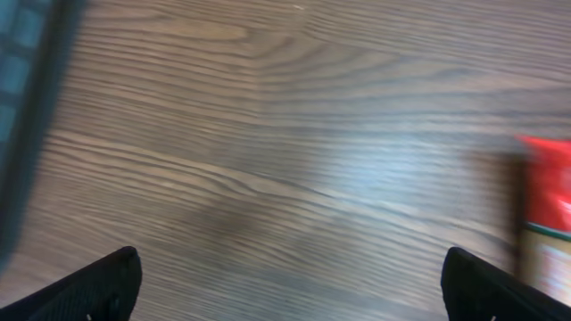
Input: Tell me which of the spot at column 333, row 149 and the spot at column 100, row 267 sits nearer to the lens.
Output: the spot at column 100, row 267
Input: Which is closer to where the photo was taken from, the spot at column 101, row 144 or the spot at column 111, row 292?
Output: the spot at column 111, row 292
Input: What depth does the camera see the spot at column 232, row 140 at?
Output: approx. 24.4 centimeters
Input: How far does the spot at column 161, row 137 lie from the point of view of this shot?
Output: approx. 24.9 centimeters
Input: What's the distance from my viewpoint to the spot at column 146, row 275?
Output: approx. 23.8 centimeters
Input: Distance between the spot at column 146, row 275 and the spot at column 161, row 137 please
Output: approx. 11.5 centimeters
